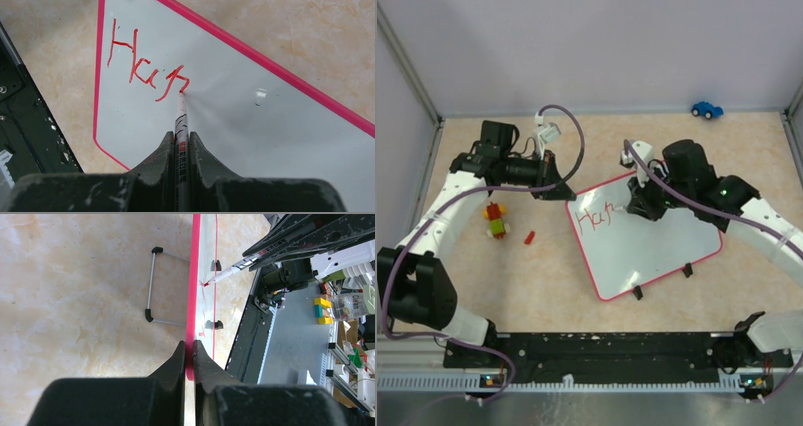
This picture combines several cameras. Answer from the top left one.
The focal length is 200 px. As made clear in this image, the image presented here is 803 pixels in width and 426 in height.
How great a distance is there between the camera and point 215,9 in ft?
1.233

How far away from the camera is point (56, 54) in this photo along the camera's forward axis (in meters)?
0.388

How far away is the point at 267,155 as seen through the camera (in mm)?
185

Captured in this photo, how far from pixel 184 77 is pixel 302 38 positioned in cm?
29.8

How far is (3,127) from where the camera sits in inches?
14.80

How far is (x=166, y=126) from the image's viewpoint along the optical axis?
228 millimetres

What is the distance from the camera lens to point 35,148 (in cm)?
37.2

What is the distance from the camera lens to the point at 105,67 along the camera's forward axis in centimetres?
22.1

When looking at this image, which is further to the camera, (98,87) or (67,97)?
(67,97)

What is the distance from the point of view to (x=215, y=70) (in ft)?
0.531

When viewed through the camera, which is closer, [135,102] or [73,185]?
[73,185]

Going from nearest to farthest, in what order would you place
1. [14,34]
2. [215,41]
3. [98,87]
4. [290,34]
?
[215,41] < [98,87] < [290,34] < [14,34]

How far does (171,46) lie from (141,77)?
0.179ft

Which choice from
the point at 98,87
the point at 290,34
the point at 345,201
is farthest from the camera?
the point at 290,34

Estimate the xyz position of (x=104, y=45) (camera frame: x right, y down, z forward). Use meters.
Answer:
(-0.085, -0.062, 0.203)

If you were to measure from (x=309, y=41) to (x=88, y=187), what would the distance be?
42.7 cm

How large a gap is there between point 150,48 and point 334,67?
34.7cm

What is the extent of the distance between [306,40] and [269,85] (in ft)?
0.931

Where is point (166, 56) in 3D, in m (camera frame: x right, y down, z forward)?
(-0.019, -0.044, 0.177)

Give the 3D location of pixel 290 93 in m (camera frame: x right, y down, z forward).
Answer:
(0.076, -0.009, 0.144)

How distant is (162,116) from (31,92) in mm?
321

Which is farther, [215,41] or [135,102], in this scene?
[135,102]

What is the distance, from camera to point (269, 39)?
36.4cm
